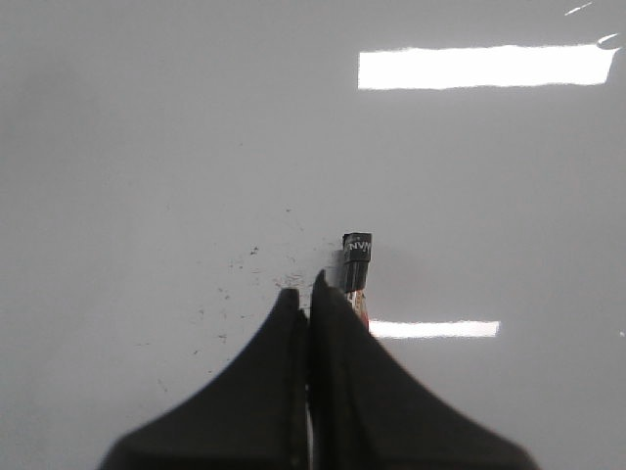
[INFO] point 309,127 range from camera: 397 millimeters.
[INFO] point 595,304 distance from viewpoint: 363 millimeters.
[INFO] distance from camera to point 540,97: 408 millimeters.
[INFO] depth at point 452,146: 395 millimeters.
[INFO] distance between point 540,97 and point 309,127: 197 millimeters.
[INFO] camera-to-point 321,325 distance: 107 millimeters.
